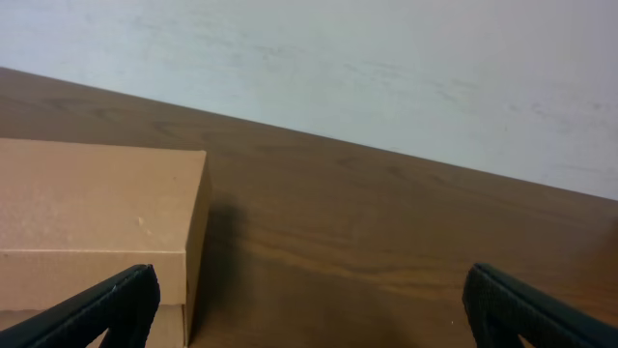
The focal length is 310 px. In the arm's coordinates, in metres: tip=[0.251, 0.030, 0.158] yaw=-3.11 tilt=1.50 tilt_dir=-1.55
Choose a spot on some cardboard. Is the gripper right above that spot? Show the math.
Cardboard: at (103, 204)
Where the gripper would land: below the picture
Error right in the picture ≈ -0.128 m
Error up in the picture ≈ 0.103 m
Picture right, in the arm's axes = (cos(yaw), sin(yaw)) = (cos(-3.11), sin(-3.11)) = (-1.000, -0.032)
Picture up, in the arm's axes = (-sin(yaw), cos(yaw)) = (0.032, -1.000)
Move = error right · picture right + error up · picture up = -0.128 · (-1.000, -0.032) + 0.103 · (0.032, -1.000) = (0.131, -0.099) m
Goal = tip + move = (0.251, 0.030) + (0.131, -0.099) = (0.382, -0.069) m
Length of the move = √(0.131² + (-0.099)²) = 0.164 m
Lined up (within 0.02 m)? 0.164 ≥ 0.02, so no
